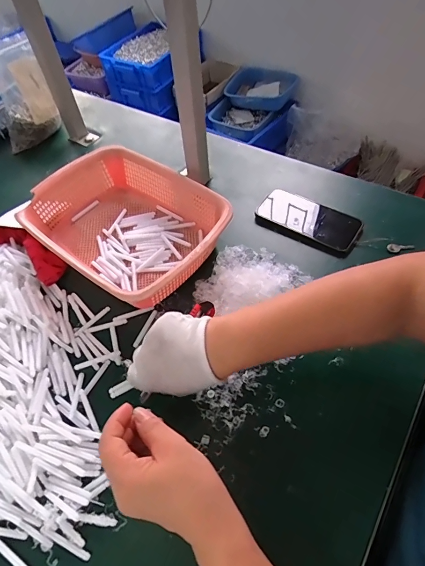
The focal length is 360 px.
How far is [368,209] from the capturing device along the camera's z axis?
22.67 inches

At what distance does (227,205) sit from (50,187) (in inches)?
11.29

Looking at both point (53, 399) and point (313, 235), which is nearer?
point (53, 399)

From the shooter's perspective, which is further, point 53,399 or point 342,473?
point 53,399

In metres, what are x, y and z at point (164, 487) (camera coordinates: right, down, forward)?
(-0.038, 0.162, 0.282)

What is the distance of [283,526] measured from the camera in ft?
1.144

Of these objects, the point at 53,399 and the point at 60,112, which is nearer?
the point at 53,399

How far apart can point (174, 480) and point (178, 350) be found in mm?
121

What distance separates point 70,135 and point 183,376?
0.625 meters

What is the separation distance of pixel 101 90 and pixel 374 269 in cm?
165.7

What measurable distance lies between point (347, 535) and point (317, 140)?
1381 mm

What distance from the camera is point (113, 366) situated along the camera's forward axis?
45.5 centimetres

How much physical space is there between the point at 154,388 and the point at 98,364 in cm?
12.2

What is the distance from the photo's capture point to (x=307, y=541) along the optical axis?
34.0 cm

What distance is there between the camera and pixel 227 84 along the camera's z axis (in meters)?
1.477

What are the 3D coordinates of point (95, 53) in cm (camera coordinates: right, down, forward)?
(-48.9, -96.0, 148.5)

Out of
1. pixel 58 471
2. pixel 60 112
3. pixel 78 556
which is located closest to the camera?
pixel 78 556

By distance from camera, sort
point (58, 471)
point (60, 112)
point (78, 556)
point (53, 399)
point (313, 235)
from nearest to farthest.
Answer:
point (78, 556), point (58, 471), point (53, 399), point (313, 235), point (60, 112)

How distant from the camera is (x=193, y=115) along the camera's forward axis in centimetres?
53.4

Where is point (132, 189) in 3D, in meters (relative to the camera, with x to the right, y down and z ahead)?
(-0.141, -0.165, 0.627)

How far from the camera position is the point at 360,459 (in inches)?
14.84

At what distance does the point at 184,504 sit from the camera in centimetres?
28.0

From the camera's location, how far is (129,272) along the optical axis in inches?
20.96
